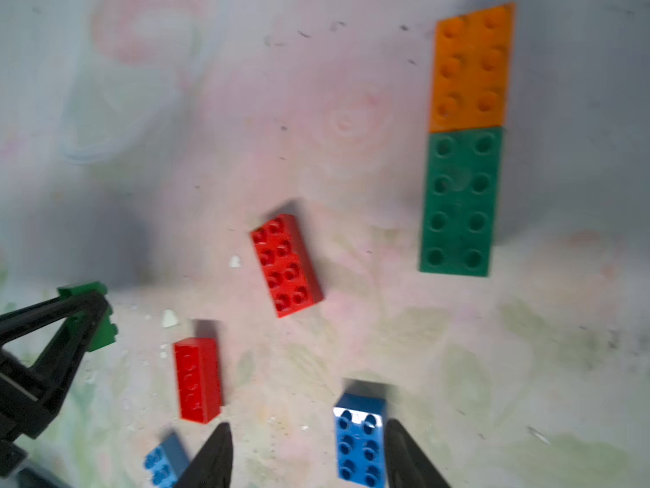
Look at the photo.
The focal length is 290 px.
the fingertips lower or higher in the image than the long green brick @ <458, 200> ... lower
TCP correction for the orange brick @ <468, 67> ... 7.4 cm to the right and 10.5 cm up
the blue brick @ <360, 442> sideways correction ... 3.7 cm to the right
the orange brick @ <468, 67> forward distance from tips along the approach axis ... 9.3 cm
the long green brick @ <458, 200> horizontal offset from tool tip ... 7.2 cm to the right
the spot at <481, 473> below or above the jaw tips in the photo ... below
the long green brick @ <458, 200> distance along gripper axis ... 7.3 cm
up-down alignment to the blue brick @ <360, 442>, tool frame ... 9.1 cm down
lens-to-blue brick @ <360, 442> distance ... 18.9 cm
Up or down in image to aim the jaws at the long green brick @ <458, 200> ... up
